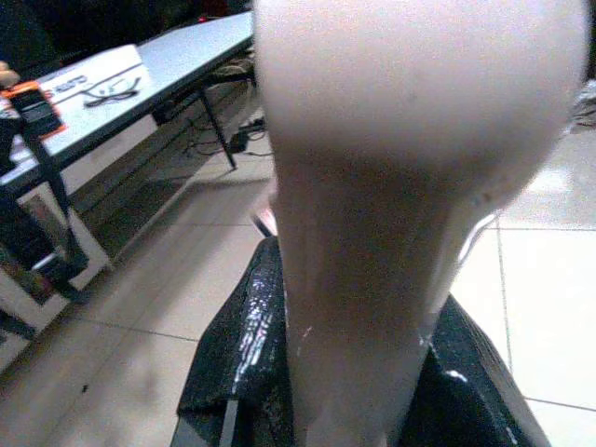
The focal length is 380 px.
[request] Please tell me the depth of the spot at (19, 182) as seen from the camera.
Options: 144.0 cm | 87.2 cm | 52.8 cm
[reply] 52.8 cm
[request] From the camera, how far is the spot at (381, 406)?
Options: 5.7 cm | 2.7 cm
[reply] 5.7 cm
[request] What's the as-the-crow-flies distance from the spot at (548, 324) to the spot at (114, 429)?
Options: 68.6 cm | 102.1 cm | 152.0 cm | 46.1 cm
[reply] 102.1 cm
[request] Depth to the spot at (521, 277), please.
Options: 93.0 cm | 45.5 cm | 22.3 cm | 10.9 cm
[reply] 93.0 cm
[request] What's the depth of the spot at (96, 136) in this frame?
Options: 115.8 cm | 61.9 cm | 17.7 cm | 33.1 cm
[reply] 61.9 cm
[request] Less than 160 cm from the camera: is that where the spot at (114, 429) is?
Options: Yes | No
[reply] Yes
